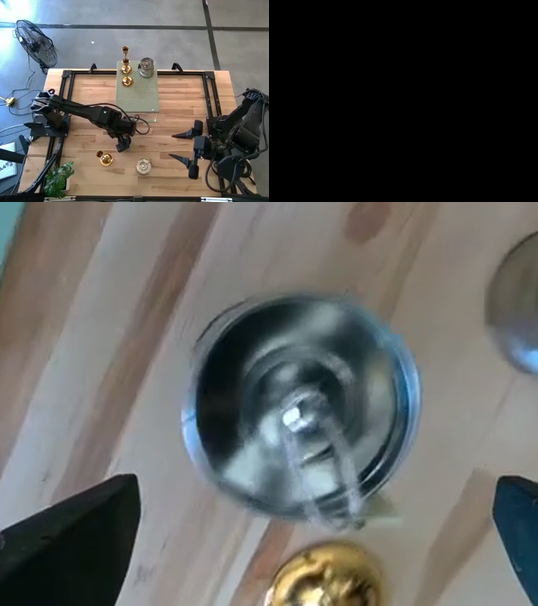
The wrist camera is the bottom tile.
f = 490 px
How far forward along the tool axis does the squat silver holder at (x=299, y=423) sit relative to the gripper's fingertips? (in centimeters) 5.2 cm
